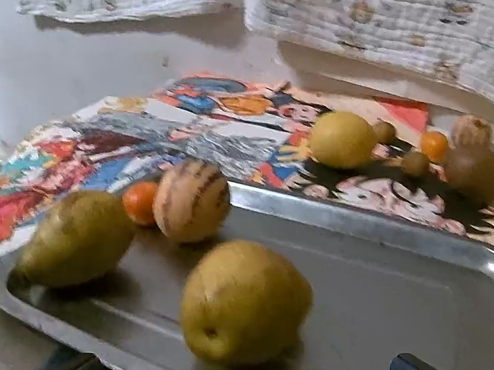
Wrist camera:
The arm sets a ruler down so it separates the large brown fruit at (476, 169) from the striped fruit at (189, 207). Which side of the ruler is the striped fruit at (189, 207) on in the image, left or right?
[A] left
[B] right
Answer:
[A] left
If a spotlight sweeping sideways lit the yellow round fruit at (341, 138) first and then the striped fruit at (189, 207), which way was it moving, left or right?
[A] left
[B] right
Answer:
[A] left
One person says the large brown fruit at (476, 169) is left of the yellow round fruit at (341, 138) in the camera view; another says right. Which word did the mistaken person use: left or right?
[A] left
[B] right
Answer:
[A] left
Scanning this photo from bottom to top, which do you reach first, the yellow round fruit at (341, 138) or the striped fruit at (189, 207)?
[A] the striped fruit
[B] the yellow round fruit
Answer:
[A] the striped fruit
